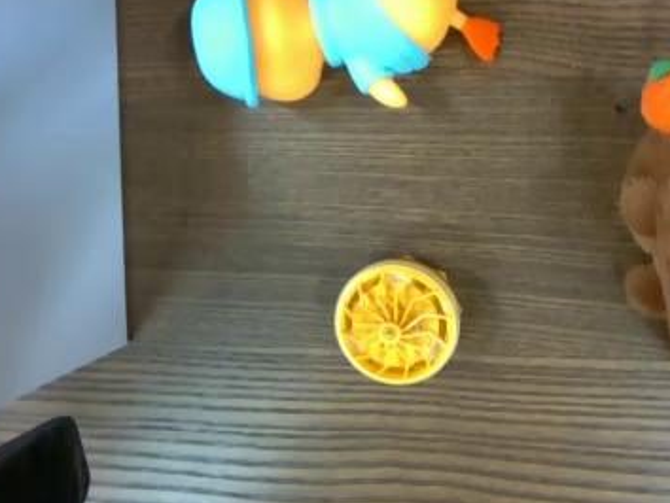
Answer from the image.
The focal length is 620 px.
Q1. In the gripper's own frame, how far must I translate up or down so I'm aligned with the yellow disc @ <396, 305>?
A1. 6.2 centimeters down

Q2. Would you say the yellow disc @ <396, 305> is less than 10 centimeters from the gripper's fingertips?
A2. no

